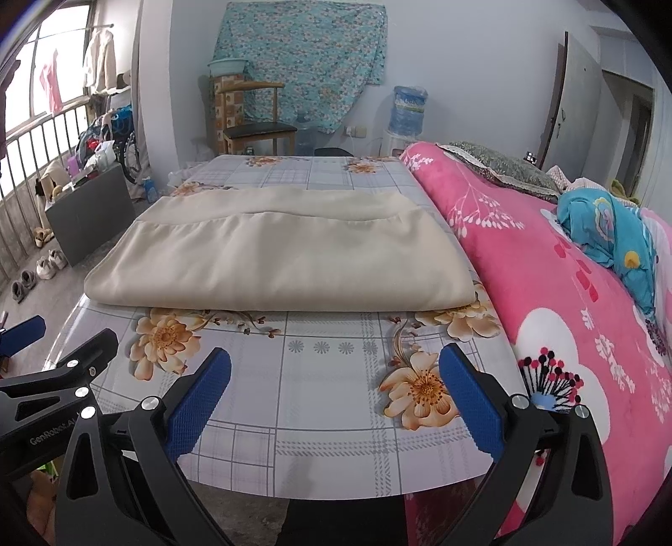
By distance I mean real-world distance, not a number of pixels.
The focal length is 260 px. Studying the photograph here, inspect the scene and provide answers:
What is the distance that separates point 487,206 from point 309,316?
0.443m

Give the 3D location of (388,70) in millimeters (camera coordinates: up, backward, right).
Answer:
(1557, -1451, 422)

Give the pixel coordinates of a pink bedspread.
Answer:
[558,303]

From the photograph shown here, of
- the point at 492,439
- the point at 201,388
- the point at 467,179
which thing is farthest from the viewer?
the point at 467,179

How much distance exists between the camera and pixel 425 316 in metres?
0.283

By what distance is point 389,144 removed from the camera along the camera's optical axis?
1.712 meters

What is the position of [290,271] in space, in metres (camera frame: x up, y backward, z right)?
(0.007, -0.270, -0.044)

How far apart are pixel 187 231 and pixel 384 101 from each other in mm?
1934

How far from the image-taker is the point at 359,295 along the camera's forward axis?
268 mm

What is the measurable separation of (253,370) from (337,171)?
53.8cm

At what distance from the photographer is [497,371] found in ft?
0.702

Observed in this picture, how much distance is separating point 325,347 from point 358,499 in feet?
0.492

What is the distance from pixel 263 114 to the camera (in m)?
1.690

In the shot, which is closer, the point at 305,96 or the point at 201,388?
the point at 201,388

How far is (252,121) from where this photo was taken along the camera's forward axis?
5.659ft

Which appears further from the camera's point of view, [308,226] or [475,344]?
[308,226]

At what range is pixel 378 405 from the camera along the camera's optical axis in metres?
0.207

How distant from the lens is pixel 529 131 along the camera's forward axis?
62.28 inches
